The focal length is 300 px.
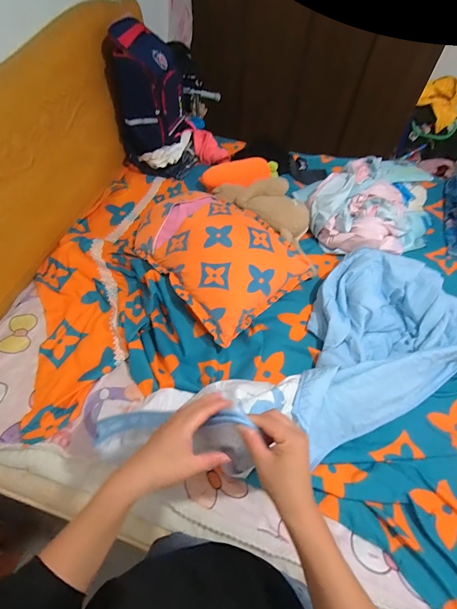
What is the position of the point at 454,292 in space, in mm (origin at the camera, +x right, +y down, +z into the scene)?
(870, -45, 1166)

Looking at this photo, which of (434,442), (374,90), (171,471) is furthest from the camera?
(374,90)

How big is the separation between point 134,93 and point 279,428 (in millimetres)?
1495

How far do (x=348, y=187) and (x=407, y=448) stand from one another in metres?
0.960

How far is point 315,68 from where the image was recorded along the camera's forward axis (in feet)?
7.034

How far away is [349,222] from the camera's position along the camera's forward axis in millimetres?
1188

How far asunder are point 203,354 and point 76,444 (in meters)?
0.442

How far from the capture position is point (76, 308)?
43.32 inches

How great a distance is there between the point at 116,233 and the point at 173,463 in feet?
3.866

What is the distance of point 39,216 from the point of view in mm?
1166

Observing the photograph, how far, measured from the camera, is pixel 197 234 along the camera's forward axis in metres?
1.027

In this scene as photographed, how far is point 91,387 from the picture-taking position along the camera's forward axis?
0.931 metres

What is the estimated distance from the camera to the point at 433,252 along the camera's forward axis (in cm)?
127.6

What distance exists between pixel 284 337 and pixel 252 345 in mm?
117

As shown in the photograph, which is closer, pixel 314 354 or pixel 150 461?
pixel 150 461

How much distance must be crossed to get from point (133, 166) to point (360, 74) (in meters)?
1.684

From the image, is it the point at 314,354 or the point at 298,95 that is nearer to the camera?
the point at 314,354

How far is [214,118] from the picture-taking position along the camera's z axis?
7.920 ft

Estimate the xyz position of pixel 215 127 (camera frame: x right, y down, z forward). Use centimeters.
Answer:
(-10.6, -144.3, 245.9)

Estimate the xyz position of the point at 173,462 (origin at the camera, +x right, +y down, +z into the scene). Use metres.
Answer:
(-0.065, 0.186, 0.356)

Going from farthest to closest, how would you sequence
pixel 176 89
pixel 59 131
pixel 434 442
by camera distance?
pixel 176 89 → pixel 59 131 → pixel 434 442

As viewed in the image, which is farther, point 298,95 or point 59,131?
point 298,95

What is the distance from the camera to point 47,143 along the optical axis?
112.1 centimetres
